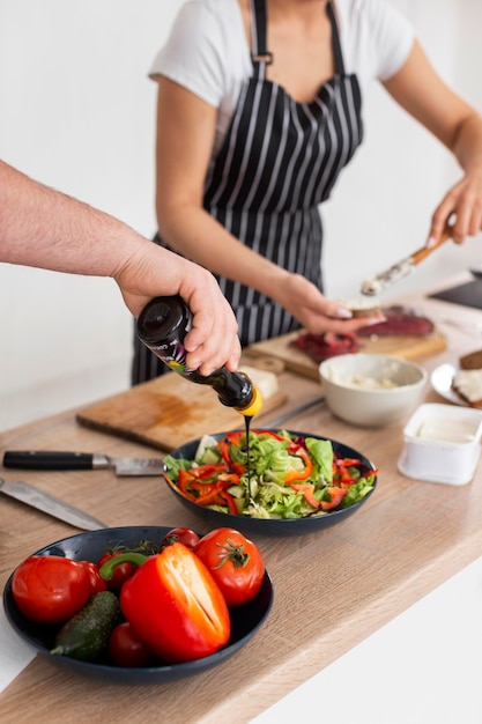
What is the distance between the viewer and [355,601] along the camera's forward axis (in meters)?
1.21

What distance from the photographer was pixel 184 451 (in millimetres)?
1502

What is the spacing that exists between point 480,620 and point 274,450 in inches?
19.4

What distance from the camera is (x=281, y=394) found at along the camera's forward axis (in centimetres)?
189

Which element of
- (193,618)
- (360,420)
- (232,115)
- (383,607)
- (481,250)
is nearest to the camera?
(193,618)

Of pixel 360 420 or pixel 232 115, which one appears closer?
pixel 360 420

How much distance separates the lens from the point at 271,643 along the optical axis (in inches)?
43.9

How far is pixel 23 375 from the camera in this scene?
3.40 meters

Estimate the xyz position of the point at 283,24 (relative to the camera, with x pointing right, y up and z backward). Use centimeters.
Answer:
(10, 81, -217)

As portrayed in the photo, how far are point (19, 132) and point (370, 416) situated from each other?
6.30 feet

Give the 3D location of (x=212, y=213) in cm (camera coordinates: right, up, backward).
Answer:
(-7, 38, -234)

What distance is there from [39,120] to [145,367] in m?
1.23

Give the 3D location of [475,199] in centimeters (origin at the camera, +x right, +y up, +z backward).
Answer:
(57, 39, -220)

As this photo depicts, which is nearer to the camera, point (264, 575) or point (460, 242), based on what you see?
point (264, 575)

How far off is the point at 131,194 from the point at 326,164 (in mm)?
1367

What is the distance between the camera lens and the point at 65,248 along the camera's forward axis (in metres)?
1.14

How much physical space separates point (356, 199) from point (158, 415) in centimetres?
316

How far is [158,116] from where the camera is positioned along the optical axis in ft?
6.75

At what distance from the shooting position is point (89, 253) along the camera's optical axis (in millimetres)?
1174

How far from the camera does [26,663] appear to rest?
1.05 metres

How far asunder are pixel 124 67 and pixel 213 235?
163 centimetres

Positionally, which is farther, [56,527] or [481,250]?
[481,250]

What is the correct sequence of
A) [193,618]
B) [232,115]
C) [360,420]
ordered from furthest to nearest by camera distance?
[232,115]
[360,420]
[193,618]
